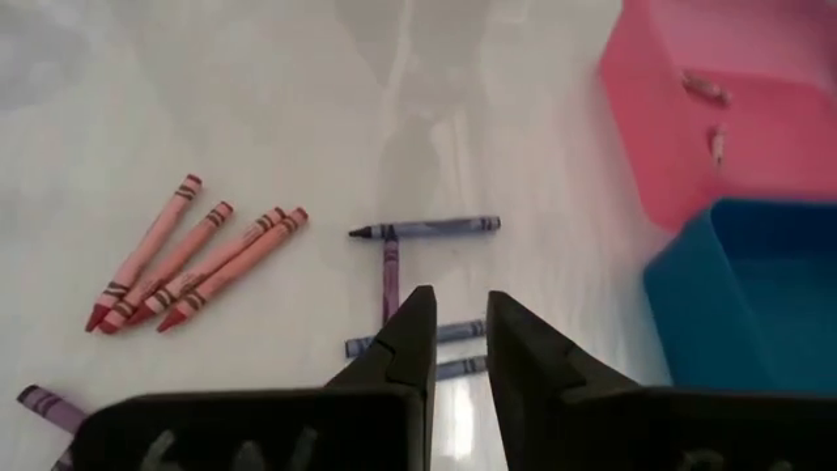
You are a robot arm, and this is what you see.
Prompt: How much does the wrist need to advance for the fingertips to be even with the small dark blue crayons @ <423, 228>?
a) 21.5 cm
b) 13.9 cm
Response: b)

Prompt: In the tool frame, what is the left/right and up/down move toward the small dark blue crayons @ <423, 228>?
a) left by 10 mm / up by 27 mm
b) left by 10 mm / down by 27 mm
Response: b)

